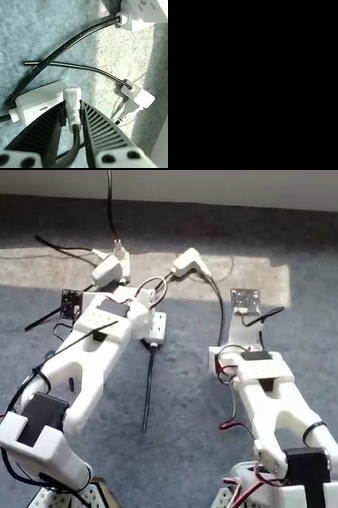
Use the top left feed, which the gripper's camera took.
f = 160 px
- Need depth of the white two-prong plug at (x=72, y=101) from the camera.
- 12.3 cm
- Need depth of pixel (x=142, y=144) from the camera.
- 39.4 cm
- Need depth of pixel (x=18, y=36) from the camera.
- 11.3 cm
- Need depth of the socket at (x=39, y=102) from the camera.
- 13.2 cm
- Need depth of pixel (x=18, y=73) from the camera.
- 12.6 cm
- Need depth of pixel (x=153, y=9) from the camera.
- 11.9 cm
